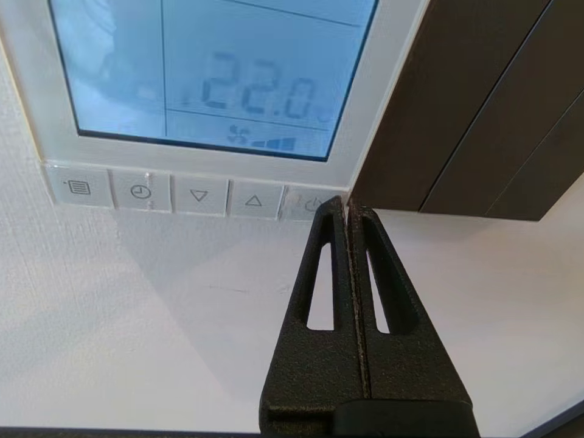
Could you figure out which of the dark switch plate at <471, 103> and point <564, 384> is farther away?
point <564, 384>
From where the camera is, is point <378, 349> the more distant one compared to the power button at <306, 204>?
no
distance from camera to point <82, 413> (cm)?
25 cm
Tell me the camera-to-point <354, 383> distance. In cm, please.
7 cm
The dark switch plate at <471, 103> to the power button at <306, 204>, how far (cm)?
5 cm
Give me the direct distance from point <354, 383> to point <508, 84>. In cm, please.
9 cm
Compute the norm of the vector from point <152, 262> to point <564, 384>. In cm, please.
36 cm
